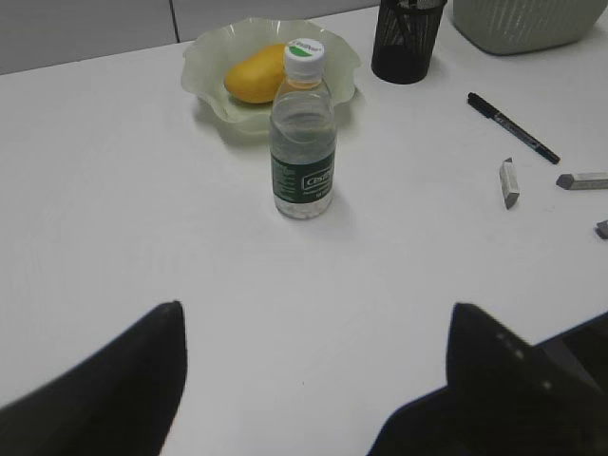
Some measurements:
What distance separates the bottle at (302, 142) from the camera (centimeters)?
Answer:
37.8
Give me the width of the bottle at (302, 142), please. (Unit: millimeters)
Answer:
53
